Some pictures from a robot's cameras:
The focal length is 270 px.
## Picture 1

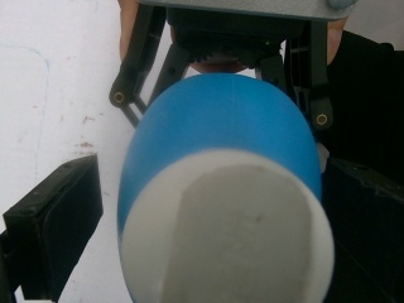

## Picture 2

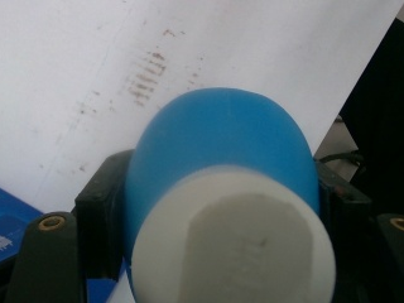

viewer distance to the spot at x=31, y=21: 34.9 cm.
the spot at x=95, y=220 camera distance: 7.0 cm.
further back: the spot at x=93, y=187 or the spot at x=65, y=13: The spot at x=65, y=13.
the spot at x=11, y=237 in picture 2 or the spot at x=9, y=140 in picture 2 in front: The spot at x=11, y=237 in picture 2.
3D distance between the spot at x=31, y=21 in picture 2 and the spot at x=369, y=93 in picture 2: 54.3 cm.
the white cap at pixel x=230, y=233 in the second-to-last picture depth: 6.8 cm.
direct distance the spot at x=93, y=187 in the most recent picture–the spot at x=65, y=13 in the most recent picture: 37.0 cm.
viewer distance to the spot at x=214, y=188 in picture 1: 6.8 cm.
